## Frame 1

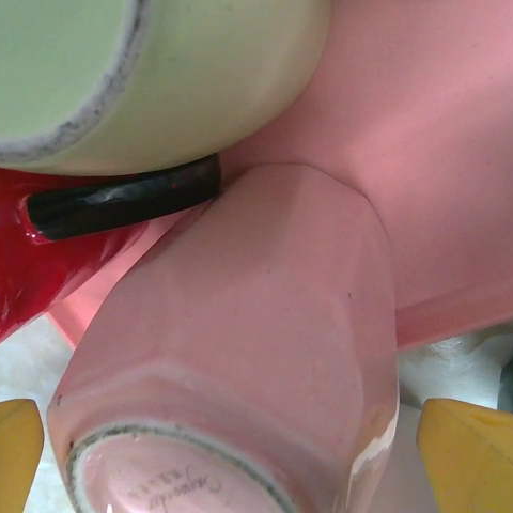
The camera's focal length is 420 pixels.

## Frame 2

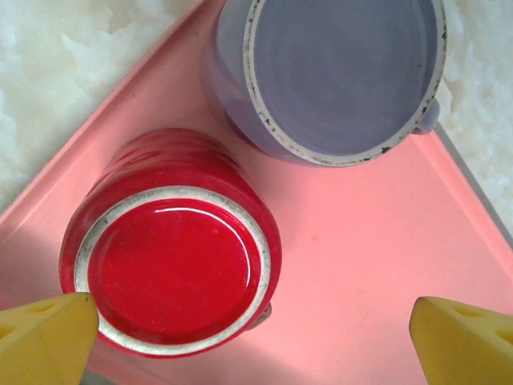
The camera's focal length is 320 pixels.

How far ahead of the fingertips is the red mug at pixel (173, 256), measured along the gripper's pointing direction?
0.02 m
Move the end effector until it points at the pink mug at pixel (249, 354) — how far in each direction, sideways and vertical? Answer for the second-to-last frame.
0.00 m to the right, 0.03 m up
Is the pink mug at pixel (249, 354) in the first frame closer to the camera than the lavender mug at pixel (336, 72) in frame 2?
yes
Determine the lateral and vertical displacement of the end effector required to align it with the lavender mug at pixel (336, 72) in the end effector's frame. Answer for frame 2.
0.03 m to the right, 0.06 m up
